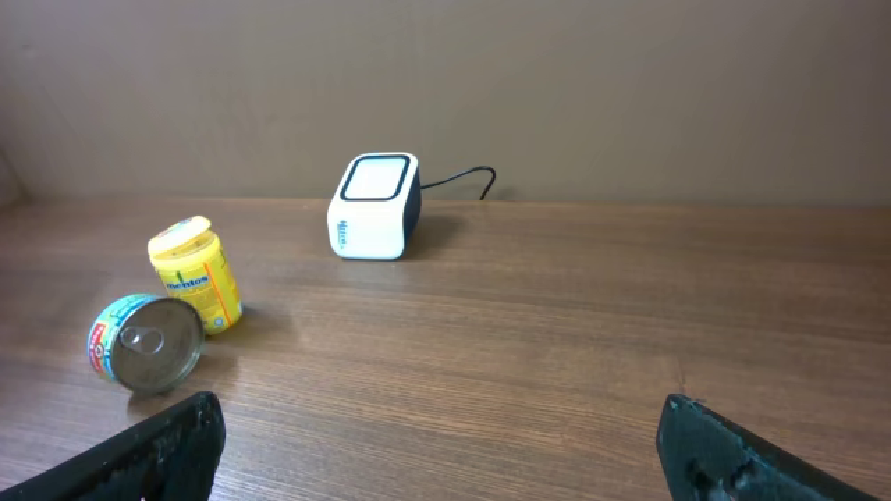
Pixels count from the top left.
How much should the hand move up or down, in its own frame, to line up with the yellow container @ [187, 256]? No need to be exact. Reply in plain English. It's 0.09m down in the gripper's frame.
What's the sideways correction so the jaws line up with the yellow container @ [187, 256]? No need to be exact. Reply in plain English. Probably 0.22m to the left.
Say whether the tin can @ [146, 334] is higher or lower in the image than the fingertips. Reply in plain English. The tin can @ [146, 334] is higher in the image.
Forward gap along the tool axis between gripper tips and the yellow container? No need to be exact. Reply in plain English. 0.27m more.
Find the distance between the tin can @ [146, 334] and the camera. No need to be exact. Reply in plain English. Around 0.34m.
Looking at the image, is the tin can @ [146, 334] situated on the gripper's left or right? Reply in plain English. Going by the photo, left.
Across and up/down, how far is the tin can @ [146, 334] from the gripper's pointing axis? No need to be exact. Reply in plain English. Move 0.22m to the left and 0.13m down.
